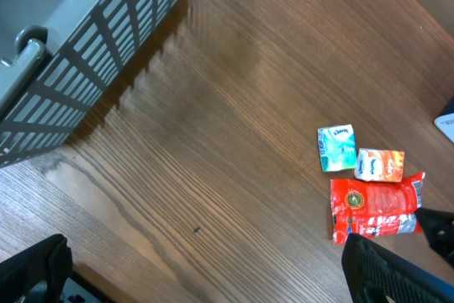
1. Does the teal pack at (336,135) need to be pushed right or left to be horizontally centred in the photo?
Left.
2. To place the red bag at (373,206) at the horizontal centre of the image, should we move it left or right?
Left.
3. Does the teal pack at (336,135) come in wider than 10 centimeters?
No.
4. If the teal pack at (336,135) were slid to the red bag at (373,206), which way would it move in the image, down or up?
Down.
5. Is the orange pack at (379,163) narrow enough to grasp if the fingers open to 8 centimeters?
Yes.
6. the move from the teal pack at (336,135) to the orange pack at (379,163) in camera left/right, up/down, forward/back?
Right by 7.7 centimeters, down by 4.5 centimeters, forward by 1.1 centimeters.
